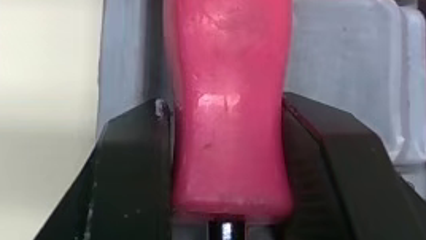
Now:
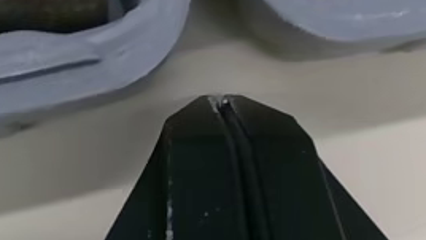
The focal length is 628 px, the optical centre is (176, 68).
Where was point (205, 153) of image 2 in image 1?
on the gripper
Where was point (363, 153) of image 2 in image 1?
out of view
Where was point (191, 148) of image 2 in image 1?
on the gripper
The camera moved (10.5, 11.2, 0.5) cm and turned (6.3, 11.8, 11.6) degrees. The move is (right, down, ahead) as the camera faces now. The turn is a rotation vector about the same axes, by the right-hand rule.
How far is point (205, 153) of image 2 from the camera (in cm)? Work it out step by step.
In image 1: it moves with the camera, so can't triangulate
Depth by eye ~ 7.7 cm
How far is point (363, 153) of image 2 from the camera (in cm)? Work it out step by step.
In image 1: out of view, so can't triangulate
Depth by eye ~ 10.2 cm
